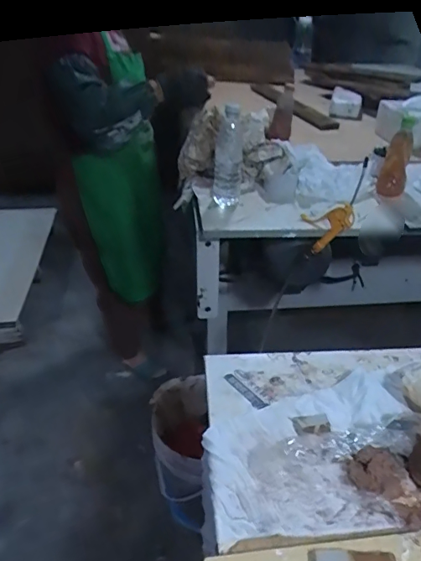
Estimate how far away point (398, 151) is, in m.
1.089
